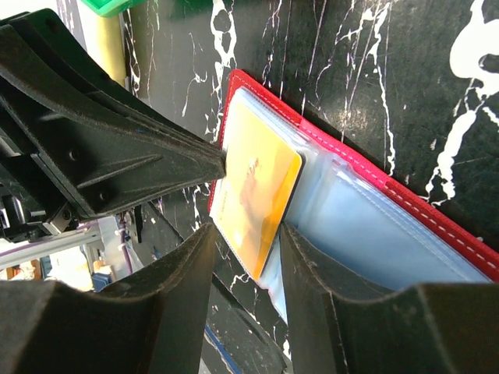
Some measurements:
Determine where the tan-orange plastic credit card lies with respect to the gripper's fingertips, reporting x, y, z in millimetres with camera axes x right, y down, z forward.

(3, -18, 6)

